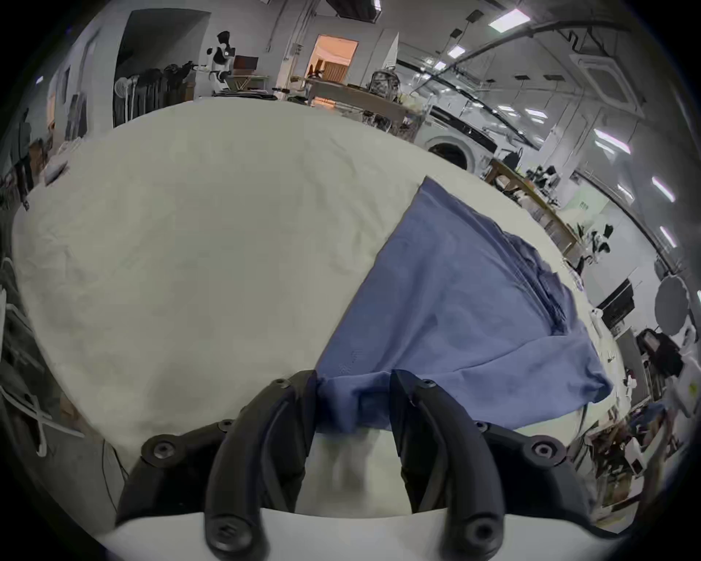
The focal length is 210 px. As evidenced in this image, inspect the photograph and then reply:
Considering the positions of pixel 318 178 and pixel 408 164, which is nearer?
pixel 318 178

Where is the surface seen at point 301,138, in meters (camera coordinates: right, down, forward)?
(-0.096, -0.278, 0.338)

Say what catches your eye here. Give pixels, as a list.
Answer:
- bunched shirt (447, 295)

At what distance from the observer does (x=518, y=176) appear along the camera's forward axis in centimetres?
121.1

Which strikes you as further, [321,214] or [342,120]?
[342,120]

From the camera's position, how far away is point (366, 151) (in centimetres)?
40.3

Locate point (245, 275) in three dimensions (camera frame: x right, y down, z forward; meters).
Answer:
(-0.078, -0.004, 0.143)

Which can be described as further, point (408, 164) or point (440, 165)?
point (440, 165)

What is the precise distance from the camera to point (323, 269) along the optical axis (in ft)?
0.561

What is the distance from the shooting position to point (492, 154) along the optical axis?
1130mm

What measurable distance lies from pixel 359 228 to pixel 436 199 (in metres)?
0.206

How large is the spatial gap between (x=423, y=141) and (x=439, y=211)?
1310 mm

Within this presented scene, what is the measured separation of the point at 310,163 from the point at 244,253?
0.636 ft

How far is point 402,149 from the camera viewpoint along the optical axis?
0.586 m

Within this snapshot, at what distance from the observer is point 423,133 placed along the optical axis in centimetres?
115.9

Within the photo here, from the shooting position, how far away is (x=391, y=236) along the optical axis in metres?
0.220

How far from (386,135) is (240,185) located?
2.431 ft

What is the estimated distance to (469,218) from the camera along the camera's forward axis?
32.7cm
